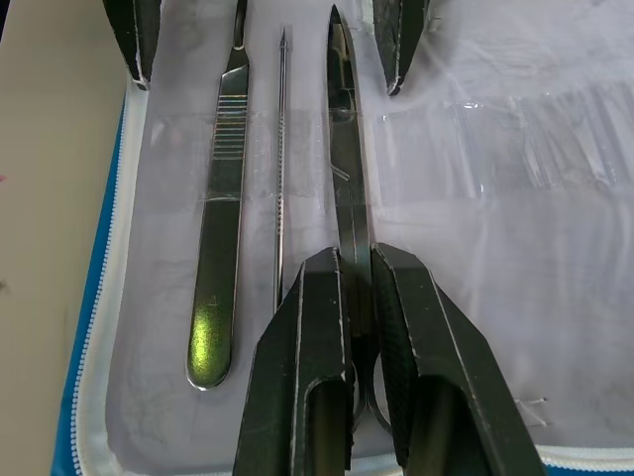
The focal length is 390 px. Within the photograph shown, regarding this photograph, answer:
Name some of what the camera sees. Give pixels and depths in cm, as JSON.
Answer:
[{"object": "instruments", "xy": [347, 189], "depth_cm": 11.2}]

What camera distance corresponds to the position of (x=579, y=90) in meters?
0.128

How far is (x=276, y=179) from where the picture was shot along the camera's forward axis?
0.371 feet

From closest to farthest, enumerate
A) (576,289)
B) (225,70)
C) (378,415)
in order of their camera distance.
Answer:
(378,415) < (576,289) < (225,70)

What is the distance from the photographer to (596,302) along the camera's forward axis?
0.102 m

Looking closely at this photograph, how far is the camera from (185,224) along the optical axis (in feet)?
0.351

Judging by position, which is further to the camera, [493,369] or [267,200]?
[267,200]

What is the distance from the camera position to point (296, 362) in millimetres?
61

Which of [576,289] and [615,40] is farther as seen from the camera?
[615,40]

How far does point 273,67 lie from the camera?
128mm

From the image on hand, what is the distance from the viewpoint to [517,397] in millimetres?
93

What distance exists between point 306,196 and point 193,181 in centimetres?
3.3

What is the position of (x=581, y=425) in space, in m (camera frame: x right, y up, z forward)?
(0.063, -0.046, 0.091)

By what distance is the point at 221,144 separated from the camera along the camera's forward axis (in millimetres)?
117

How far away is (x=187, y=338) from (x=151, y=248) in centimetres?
2.9

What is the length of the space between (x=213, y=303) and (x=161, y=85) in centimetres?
7.5

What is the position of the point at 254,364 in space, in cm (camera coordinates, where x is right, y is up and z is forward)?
(-1.0, -2.2, 6.3)

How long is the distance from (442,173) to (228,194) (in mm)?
63
